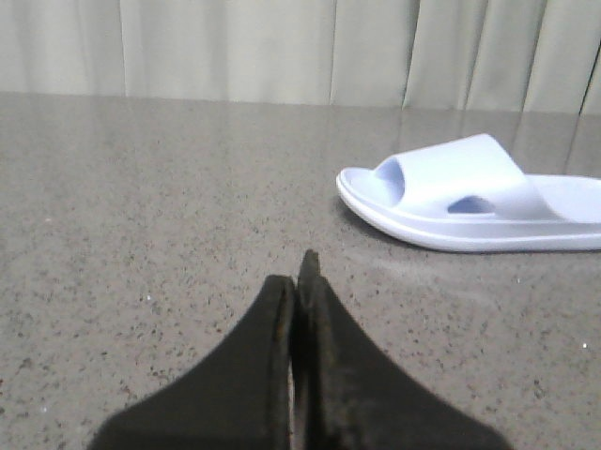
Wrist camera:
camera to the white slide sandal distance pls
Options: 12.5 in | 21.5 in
12.5 in
